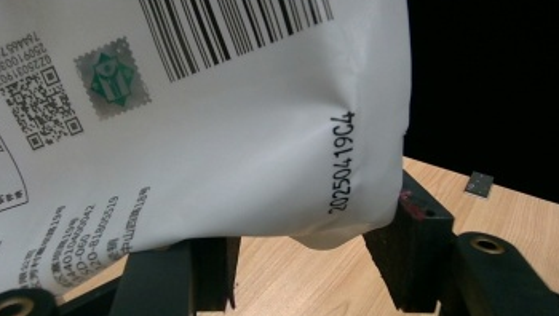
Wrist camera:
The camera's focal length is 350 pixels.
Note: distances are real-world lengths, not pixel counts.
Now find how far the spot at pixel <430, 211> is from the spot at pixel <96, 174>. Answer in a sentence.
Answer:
The distance separating the spot at pixel <96, 174> and the spot at pixel <430, 211> is roughly 6.9 centimeters.
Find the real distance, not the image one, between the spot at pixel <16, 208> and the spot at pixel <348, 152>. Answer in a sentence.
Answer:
The spot at pixel <16, 208> and the spot at pixel <348, 152> are 7.1 centimeters apart.
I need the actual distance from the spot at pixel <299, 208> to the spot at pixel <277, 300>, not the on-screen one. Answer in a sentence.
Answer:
Measured in 3D, the distance from the spot at pixel <299, 208> to the spot at pixel <277, 300> is 19.2 centimeters.
